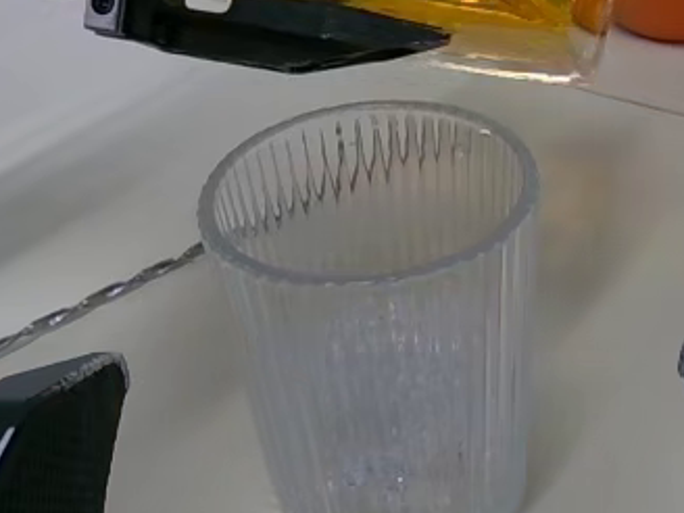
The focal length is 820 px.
Query: which of the spot at <599, 495> and the spot at <32, 343> does the camera see from farther away
Result: The spot at <32, 343>
Query: Give me the depth of the spot at <9, 297>. I need it in meters.
Result: 0.298 m
Query: So is the spot at <351, 368> further from the camera than 0.2 m, would you say?
Result: No
Query: How far does the camera sit from the spot at <259, 192>? I need it in meters.
Result: 0.179 m
Query: Camera distance of the spot at <403, 480>? I need it in meters.
Result: 0.171 m
Query: what's the real distance the spot at <259, 192> to the spot at <403, 480>
I need it in meters.
Result: 0.069 m
